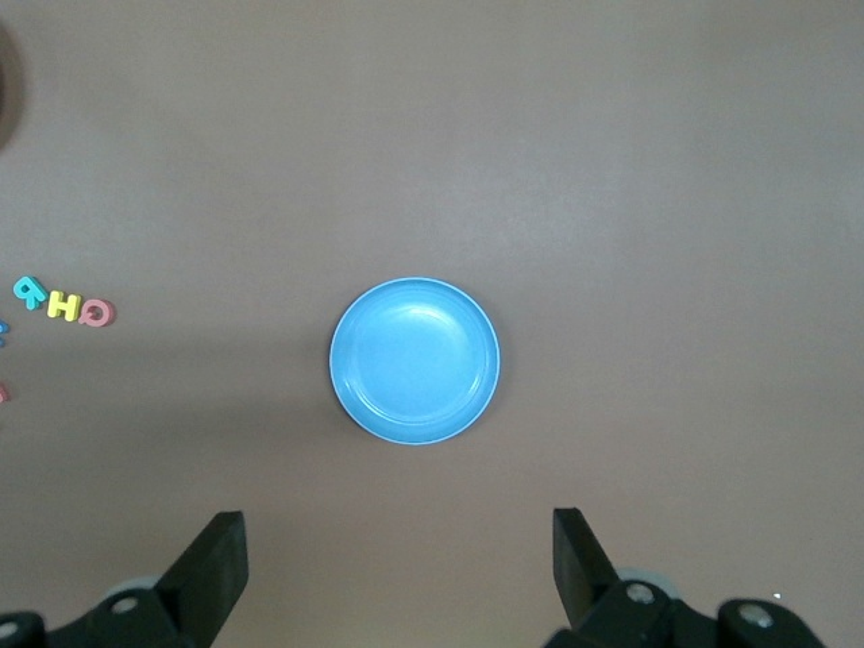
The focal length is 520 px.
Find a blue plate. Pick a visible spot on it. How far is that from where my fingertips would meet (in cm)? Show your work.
Where the fingertips would meet: pixel (400, 516), depth: about 16.4 cm
Blue plate: pixel (415, 361), depth: about 62.5 cm
Forward = object depth - fingertip depth = 62.5 - 16.4 = 46.1 cm
Right of the fingertips: about -1.3 cm
Down from the fingertips: about -1.8 cm
Distance = sqrt(forward^2 + right^2 + down^2) = sqrt(46.1^2 + (-1.3)^2 + (-1.8)^2) = 46.2 cm
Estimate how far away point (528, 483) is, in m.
0.65
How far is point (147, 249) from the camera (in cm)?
60.7
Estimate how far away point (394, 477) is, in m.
0.65
